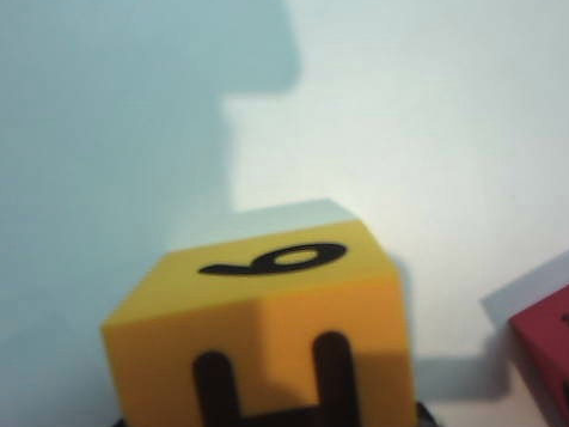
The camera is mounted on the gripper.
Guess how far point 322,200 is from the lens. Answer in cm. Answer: Looks like 13.8 cm.
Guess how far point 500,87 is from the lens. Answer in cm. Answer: Looks like 13.2 cm.
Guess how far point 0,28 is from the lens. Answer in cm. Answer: Looks like 13.3 cm.
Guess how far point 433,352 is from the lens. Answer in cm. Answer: Looks like 14.4 cm.
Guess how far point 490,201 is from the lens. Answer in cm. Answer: Looks like 13.7 cm.
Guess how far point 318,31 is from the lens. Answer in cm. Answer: Looks like 13.1 cm.
